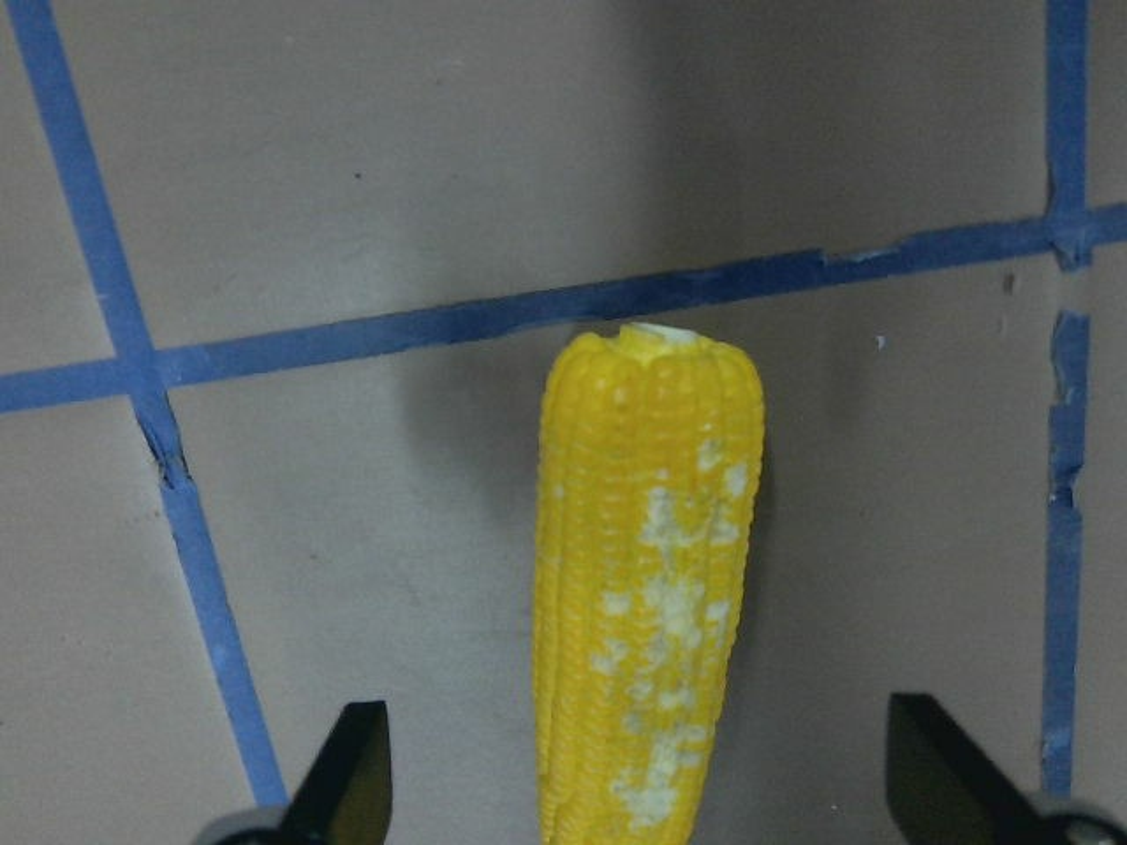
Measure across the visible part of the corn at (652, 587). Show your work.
Physical size: about 4.7 cm
Edge pixels: (536, 581), (742, 592)
Size in pixels = sqrt((742 - 536)^2 + (592 - 581)^2) = 206 px
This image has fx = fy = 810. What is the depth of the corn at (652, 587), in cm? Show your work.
Depth = focal length * physical size / size in pixels = 810 * 4.7 / 206 = 18.5 cm
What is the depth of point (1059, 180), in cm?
19.8
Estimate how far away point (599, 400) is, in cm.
17.0
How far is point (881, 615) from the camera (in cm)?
23.3
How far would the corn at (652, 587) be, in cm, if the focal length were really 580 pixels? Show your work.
Depth = focal length * physical size / size in pixels = 580 * 4.7 / 206 = 13.2 cm
